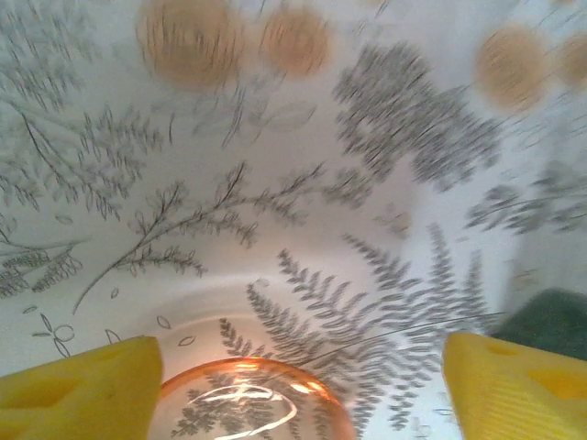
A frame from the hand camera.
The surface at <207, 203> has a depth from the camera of 5.7in.
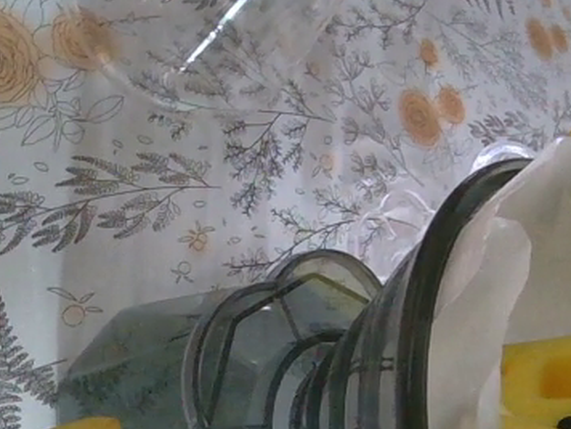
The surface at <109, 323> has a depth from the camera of 9.5in.
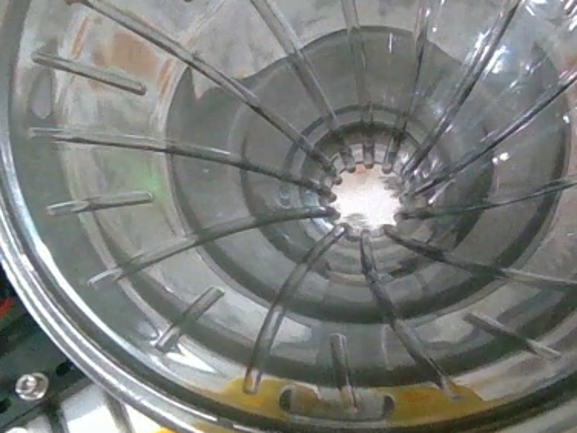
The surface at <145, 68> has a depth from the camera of 4.1in.
